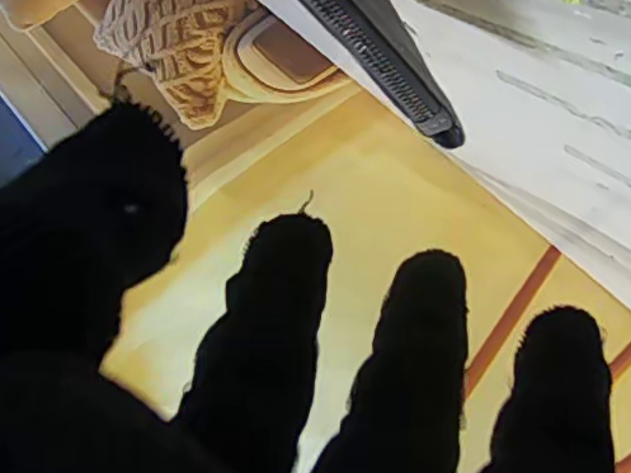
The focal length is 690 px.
Query: How far into the scene is the spot at <446, 161>, counting from the camera, in metres?
Result: 0.609
Query: camera to the spot at <474, 29> distance pls
Answer in metres.
Result: 0.336
Query: What's the difference between how far the spot at <194, 81> is and how far the spot at <613, 218> is from the camera, in metres?
Result: 0.278
Query: Does the spot at <499, 189> fall at a range of less than 0.3 m from the camera? Answer yes or no.
Result: no
